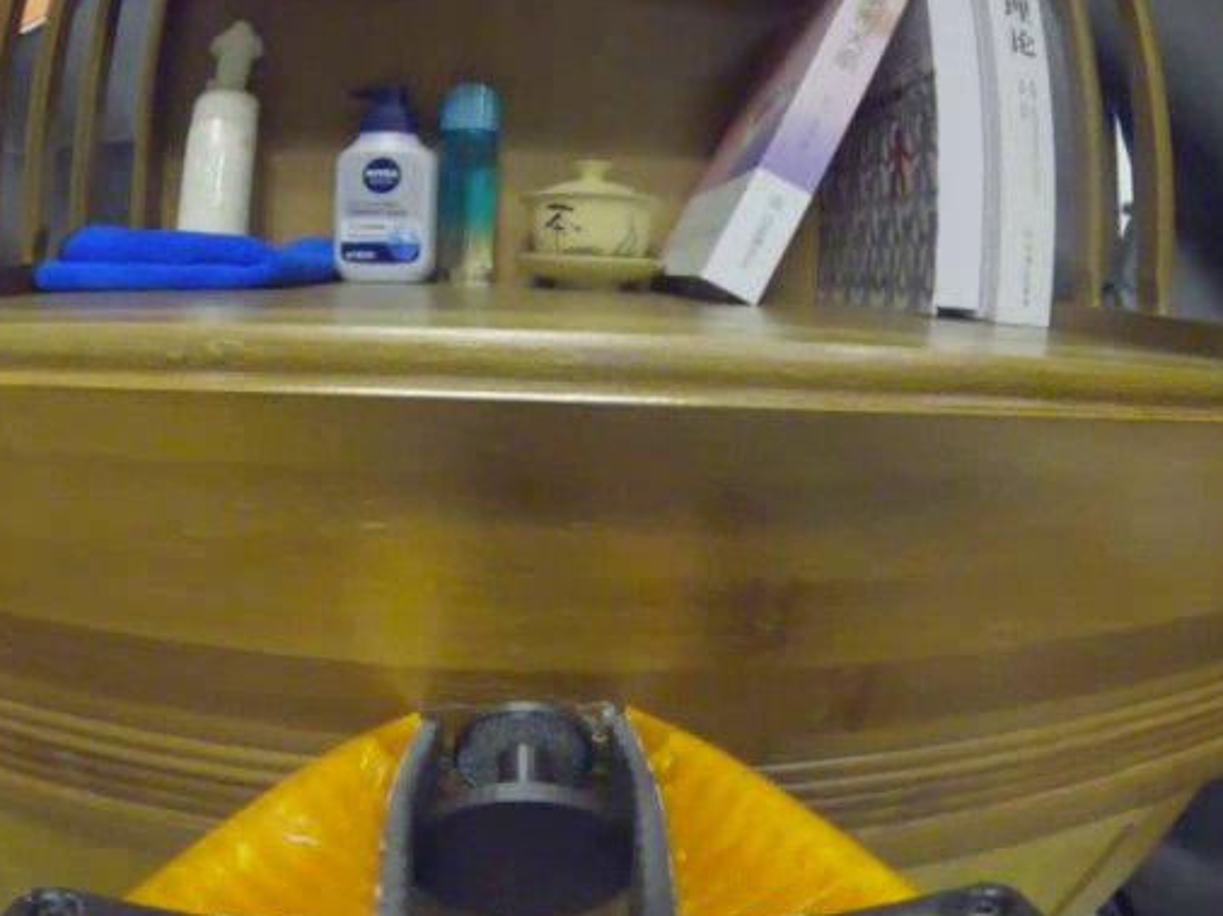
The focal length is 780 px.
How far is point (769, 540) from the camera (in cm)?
14.9
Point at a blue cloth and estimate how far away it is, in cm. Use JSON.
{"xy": [112, 254], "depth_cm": 34.3}
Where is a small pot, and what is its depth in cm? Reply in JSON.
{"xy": [583, 213], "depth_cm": 41.0}
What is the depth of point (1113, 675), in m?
0.16
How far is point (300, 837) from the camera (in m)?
0.10
